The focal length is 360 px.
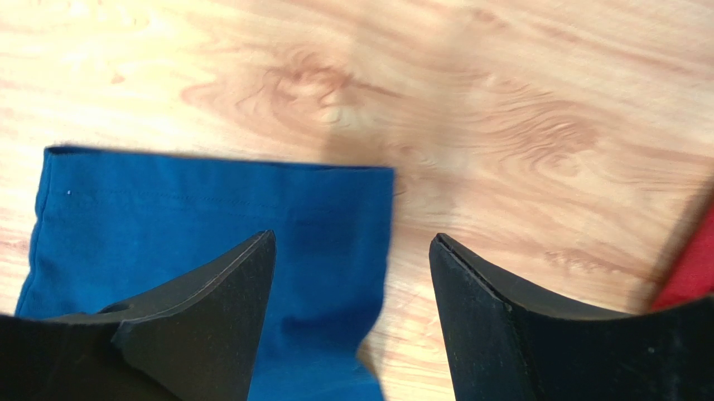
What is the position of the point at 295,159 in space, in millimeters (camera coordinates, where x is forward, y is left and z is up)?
(170, 27, 19)

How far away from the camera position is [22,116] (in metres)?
0.160

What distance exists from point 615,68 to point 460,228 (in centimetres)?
10.2

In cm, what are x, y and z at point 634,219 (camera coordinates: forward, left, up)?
(18.3, -14.5, -1.0)

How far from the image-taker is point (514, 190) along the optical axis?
0.177 metres

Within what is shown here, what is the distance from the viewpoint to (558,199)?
179 mm

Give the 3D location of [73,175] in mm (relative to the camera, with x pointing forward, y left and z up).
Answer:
(165, 129, 11)

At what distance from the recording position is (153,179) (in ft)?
0.553

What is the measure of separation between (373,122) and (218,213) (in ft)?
0.281

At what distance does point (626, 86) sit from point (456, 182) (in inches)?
3.56

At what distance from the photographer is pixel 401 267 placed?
7.25 inches

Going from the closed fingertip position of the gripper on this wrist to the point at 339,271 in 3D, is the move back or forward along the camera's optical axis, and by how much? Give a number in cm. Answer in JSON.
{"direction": "forward", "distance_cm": 3.4}

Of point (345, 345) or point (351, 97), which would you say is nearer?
point (351, 97)

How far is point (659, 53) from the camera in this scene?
6.45 inches

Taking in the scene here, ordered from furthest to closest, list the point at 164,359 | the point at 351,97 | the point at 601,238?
the point at 601,238 > the point at 351,97 > the point at 164,359

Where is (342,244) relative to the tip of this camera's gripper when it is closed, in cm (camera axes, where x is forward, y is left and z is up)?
(3.1, 0.4, -0.6)

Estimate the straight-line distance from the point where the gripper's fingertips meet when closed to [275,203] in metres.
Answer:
0.046

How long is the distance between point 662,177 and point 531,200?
0.067 m

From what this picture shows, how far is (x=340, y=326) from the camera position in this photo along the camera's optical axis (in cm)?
19.0

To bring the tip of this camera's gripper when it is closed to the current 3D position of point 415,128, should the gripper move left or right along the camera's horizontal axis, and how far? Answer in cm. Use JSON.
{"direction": "right", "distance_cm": 3.0}

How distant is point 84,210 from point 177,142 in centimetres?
5.7

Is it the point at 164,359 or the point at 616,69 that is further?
the point at 616,69

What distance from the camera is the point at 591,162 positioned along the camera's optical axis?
17.5 cm

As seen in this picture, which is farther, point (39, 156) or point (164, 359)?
point (39, 156)

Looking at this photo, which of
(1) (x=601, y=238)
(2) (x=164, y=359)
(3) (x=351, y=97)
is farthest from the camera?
(1) (x=601, y=238)

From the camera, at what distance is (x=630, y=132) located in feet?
0.564
